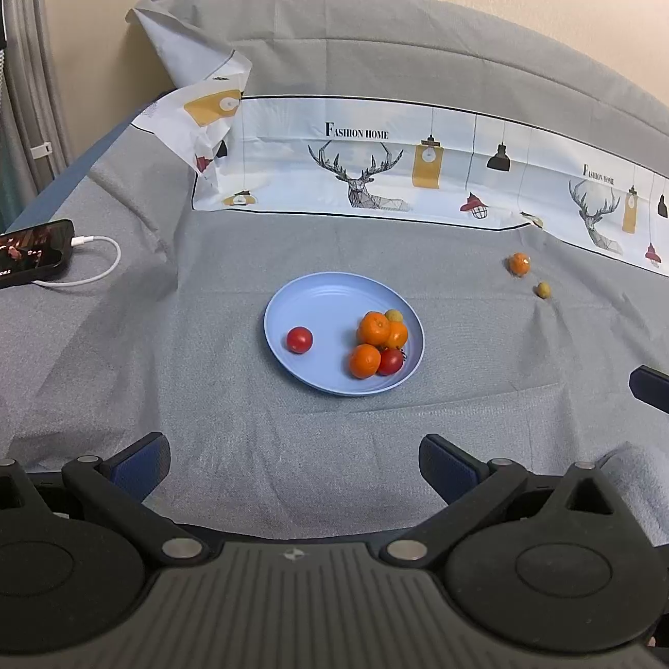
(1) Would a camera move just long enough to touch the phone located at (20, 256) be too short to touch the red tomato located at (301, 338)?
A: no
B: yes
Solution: B
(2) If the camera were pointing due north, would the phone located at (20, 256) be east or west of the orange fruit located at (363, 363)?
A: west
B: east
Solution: A
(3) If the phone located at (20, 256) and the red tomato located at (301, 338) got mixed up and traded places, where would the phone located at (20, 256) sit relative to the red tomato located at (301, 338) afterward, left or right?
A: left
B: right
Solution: B
